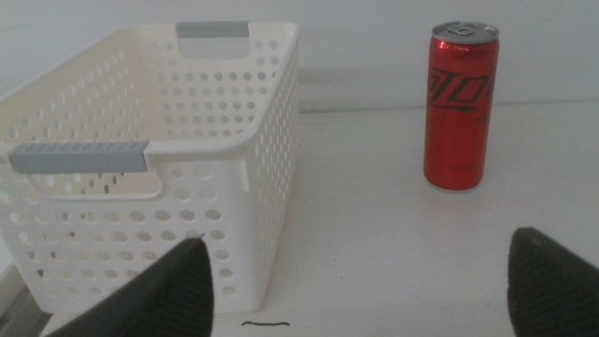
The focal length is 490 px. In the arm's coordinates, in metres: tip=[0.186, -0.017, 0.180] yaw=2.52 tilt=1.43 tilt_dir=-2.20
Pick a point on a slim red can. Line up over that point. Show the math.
Slim red can: at (461, 106)
Where the gripper would land: below the image
Gap right in the image ≈ 0.097 m
Gap up in the image ≈ 0.282 m
Image right, in the arm's axes = (cos(yaw), sin(yaw)) = (cos(2.52), sin(2.52)) = (-0.813, 0.582)
Image up, in the arm's axes = (-sin(yaw), cos(yaw)) = (-0.582, -0.813)
Move = gap right * image right + gap up * image up = 0.097 * (-0.813, 0.582) + 0.282 * (-0.582, -0.813) = (-0.243, -0.173) m
Target = tip + move = (0.186, -0.017) + (-0.243, -0.173) = (-0.057, -0.190) m
Distance to move = sqrt((-0.243)^2 + (-0.173)^2) = 0.298 m
Lined up before the move (within 0.02 m)? 0.298 >= 0.02, so no
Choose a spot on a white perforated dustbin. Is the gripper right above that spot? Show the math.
White perforated dustbin: at (259, 165)
Where the gripper would land: below the image
Gap right in the image ≈ -0.057 m
Gap up in the image ≈ 0.173 m
Image right, in the arm's axes = (cos(yaw), sin(yaw)) = (cos(2.52), sin(2.52)) = (-0.813, 0.582)
Image up, in the arm's axes = (-sin(yaw), cos(yaw)) = (-0.582, -0.813)
Move = gap right * image right + gap up * image up = -0.057 * (-0.813, 0.582) + 0.173 * (-0.582, -0.813) = (-0.054, -0.174) m
Target = tip + move = (0.186, -0.017) + (-0.054, -0.174) = (0.132, -0.191) m
Distance to move = sqrt((-0.054)^2 + (-0.174)^2) = 0.182 m
Lined up (within 0.02 m)? 0.182 >= 0.02, so no
